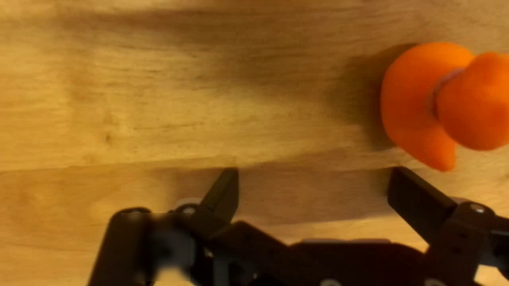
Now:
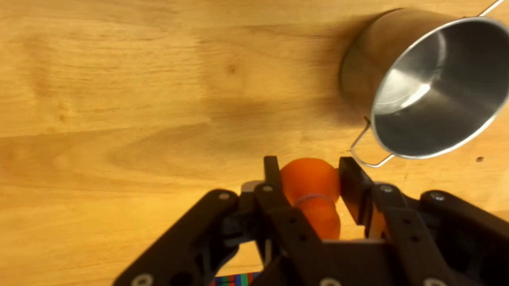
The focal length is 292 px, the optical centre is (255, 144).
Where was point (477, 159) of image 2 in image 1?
out of view
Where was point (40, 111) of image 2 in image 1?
[75, 128]
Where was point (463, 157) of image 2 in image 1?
out of view
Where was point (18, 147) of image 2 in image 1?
[36, 186]
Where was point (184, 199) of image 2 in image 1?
hidden
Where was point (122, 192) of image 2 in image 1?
hidden
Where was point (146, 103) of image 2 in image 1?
[249, 114]
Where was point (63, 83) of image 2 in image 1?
[116, 78]
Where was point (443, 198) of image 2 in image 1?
on the gripper
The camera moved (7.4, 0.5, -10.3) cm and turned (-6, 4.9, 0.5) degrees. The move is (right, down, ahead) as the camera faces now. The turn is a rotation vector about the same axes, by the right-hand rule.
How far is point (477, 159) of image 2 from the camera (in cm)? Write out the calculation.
Match in image 1: out of view, so can't triangulate
Depth by eye ≈ 31.5 cm
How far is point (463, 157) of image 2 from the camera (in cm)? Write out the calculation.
Match in image 1: out of view, so can't triangulate
Depth by eye ≈ 30.7 cm
